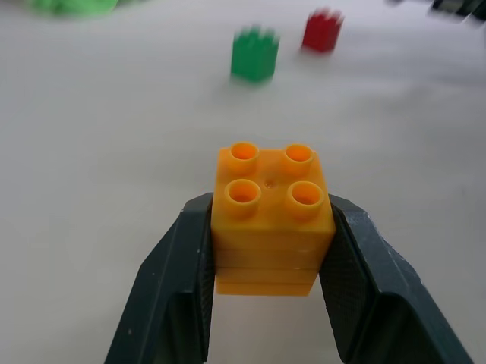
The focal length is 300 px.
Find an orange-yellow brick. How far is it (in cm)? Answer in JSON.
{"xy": [270, 215], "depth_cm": 7.7}
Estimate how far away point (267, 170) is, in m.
0.088
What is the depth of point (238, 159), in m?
0.085
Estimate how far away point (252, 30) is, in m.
0.274
